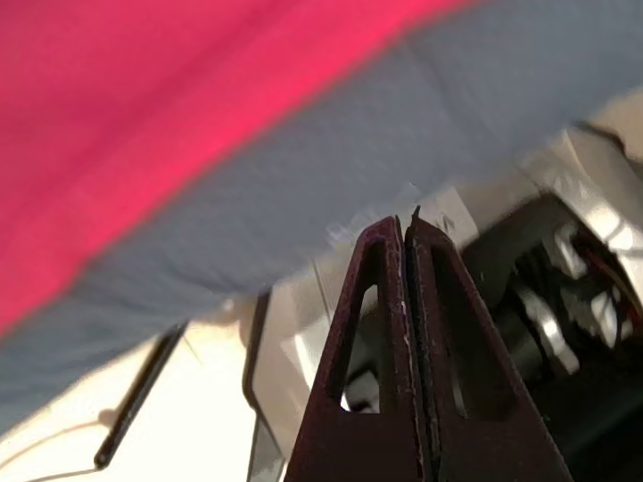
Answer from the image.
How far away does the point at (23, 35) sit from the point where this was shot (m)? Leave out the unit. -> 0.140
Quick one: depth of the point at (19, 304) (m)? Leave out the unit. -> 0.168
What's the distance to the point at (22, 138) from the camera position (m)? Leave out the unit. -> 0.146
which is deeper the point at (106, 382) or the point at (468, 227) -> point at (106, 382)
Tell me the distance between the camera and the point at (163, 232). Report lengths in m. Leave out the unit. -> 0.190
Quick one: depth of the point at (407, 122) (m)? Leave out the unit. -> 0.196
